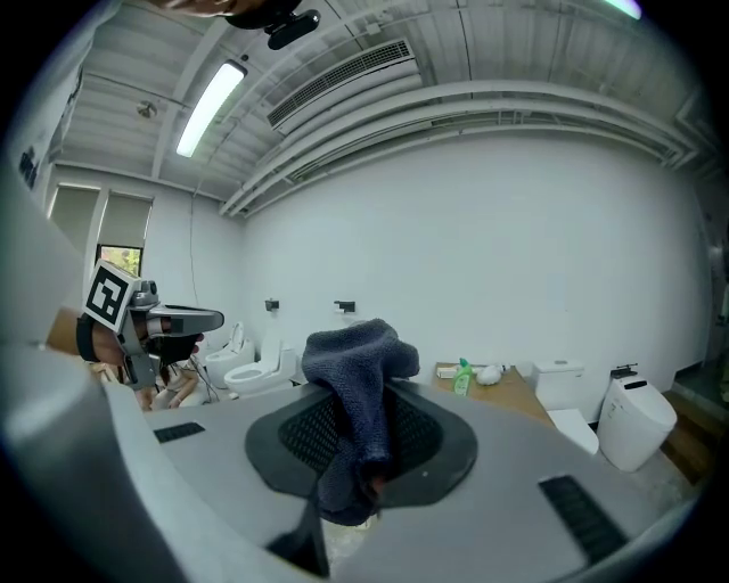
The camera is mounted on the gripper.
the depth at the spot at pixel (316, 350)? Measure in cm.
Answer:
Around 10.0 centimetres.
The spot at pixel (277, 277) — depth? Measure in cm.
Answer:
The depth is 204.0 centimetres.
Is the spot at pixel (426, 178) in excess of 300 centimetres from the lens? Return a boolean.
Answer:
False
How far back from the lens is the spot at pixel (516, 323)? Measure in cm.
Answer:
Approximately 93.6 centimetres.
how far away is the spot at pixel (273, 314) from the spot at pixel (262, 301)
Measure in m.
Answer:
0.328 metres or so.
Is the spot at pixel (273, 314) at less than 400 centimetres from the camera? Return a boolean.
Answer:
True
